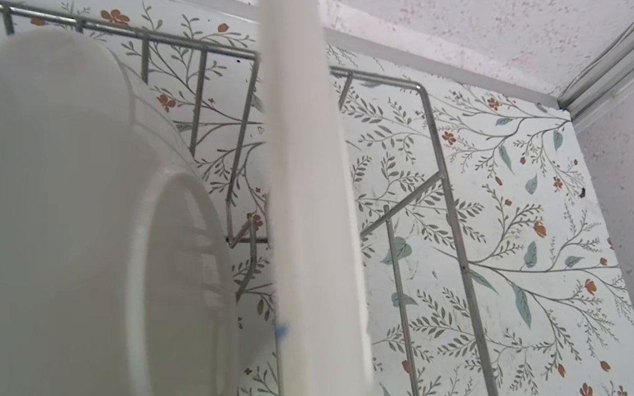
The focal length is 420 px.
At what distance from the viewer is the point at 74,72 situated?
0.129m

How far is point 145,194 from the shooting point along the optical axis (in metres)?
0.131

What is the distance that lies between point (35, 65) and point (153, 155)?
0.037 metres

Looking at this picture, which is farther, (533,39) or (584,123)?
(584,123)

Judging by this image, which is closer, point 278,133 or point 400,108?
point 278,133

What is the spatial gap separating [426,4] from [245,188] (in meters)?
0.283

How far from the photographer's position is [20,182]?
0.100 metres

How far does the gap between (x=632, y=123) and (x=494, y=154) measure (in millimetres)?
213

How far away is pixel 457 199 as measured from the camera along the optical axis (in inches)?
15.14

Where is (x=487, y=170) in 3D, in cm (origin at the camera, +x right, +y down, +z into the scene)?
(17.6, -2.5, 41.6)

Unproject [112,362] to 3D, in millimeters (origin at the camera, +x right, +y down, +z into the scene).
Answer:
(-49, 38, 104)

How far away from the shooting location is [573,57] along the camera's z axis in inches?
20.20

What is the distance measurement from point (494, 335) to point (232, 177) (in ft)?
0.796

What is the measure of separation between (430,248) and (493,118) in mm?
191

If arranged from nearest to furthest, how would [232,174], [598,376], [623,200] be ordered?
[232,174]
[598,376]
[623,200]

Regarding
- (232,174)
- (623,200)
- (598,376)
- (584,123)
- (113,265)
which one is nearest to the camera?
(113,265)

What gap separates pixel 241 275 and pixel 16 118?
19.6 centimetres

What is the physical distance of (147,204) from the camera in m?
0.130

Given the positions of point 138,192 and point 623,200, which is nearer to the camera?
point 138,192

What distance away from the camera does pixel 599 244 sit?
0.421 m

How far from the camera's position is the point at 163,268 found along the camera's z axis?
0.432 feet

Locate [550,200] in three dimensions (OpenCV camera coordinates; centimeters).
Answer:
(25.3, 0.3, 42.8)

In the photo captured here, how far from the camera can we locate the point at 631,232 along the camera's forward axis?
0.465 meters
